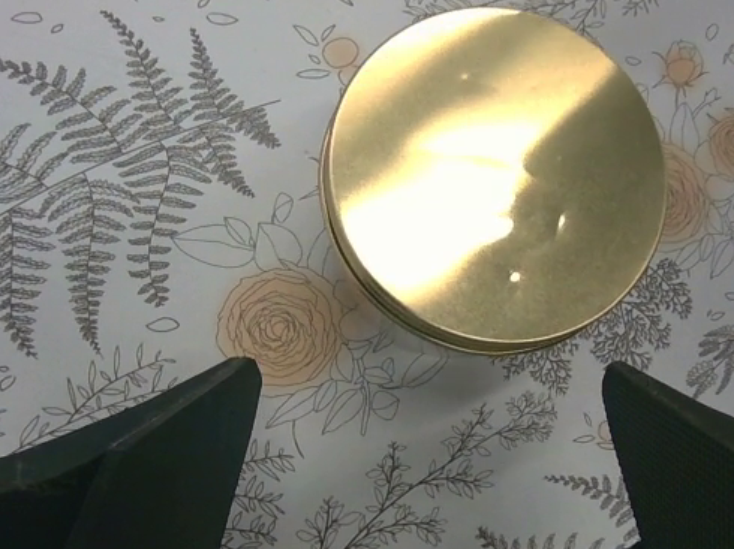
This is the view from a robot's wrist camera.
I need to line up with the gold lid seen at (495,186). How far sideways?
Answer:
1.6 centimeters to the right
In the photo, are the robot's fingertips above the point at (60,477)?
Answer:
yes
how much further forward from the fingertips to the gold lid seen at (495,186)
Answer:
2.5 centimeters
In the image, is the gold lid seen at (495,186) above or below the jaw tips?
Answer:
above
